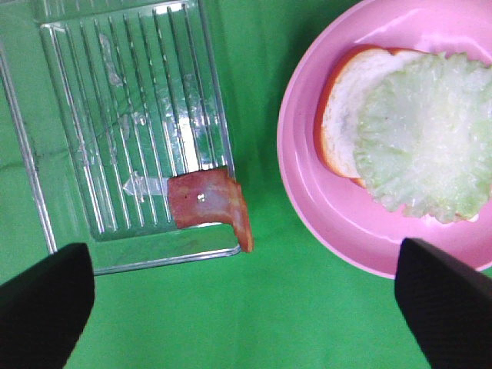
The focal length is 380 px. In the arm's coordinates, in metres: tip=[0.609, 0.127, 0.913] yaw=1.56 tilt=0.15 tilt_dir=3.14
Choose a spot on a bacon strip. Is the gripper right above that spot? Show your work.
Bacon strip: at (204, 196)
Where the gripper would land: (241, 187)
Gap right in the image ≈ -0.028 m
Gap up in the image ≈ -0.029 m
Image right, in the arm's axes = (cos(yaw), sin(yaw)) = (cos(1.56), sin(1.56)) = (0.011, 1.000)
Image up, in the arm's axes = (-sin(yaw), cos(yaw)) = (-1.000, 0.011)
Move = gap right × image right + gap up × image up = -0.028 × (0.011, 1.000) + (-0.029) × (-1.000, 0.011) = (0.029, -0.028) m
Goal = tip + move = (0.609, 0.127) + (0.029, -0.028) = (0.638, 0.099) m
Length of the move = √(0.029² + (-0.028)²) = 0.040 m
Lined up (within 0.02 m)? 0.040 ≥ 0.02, so no
